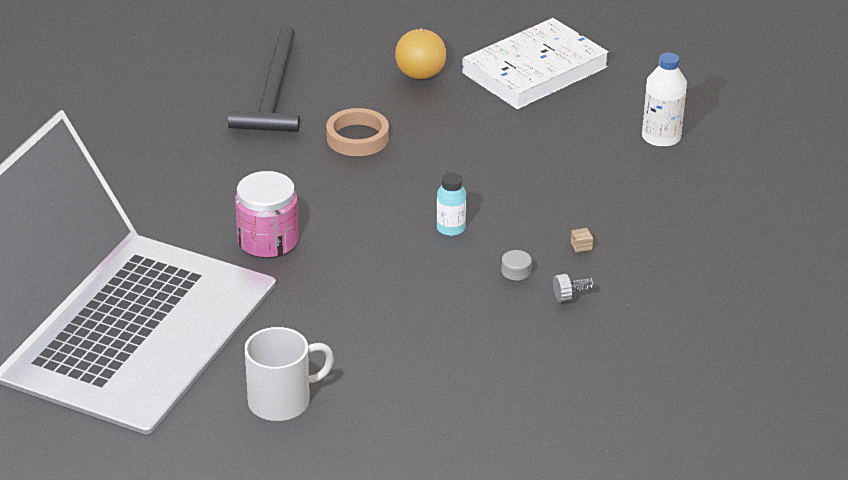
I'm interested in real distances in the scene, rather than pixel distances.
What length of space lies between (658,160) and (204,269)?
0.737 meters

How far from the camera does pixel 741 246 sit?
9.536 ft

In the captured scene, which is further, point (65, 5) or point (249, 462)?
point (65, 5)

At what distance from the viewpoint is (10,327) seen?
2.674 m

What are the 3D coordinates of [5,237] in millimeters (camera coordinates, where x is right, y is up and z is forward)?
(-566, 3, 2693)

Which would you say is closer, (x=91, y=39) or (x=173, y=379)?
(x=173, y=379)

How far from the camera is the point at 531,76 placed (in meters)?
3.205

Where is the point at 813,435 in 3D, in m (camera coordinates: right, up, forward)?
(0.507, -0.255, 2.591)

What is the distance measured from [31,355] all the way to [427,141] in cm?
75.2

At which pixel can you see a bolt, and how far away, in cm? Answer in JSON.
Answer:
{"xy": [569, 287], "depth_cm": 277.8}

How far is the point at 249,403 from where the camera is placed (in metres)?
2.615

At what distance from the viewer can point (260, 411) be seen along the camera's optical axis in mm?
2600

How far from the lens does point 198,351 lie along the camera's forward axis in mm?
2691

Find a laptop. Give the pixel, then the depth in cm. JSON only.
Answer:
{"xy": [103, 292], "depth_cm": 278.8}

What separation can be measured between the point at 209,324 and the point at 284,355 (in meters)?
0.153

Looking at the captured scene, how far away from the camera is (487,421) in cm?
260.5

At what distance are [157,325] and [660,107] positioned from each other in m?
0.864

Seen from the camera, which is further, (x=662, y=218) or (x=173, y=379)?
(x=662, y=218)

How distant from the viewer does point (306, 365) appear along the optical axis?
2.582 metres
